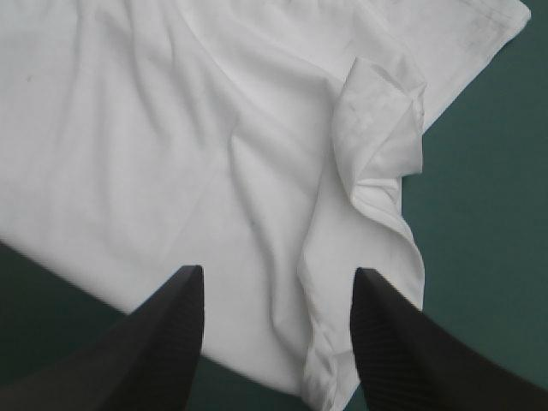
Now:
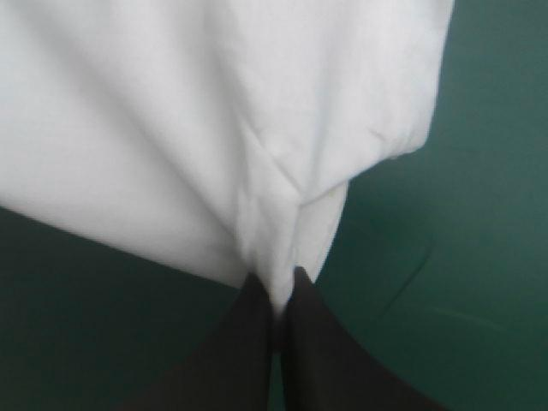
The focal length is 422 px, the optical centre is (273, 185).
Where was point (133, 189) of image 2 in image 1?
out of view
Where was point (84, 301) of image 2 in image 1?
out of view
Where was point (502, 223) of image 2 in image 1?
out of view
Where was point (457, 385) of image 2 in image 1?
out of view
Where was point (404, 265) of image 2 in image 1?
out of view
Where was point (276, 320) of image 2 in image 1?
on the gripper
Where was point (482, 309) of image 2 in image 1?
out of view
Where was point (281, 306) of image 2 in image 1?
on the gripper
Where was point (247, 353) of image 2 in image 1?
on the gripper
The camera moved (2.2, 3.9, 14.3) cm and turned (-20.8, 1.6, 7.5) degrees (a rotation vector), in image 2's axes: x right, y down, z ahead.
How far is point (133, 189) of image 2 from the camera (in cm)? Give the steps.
In image 1: out of view, so can't triangulate
Depth ≈ 13.8 cm
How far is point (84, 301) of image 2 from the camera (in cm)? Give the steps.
In image 1: out of view, so can't triangulate
Depth ≈ 16.4 cm
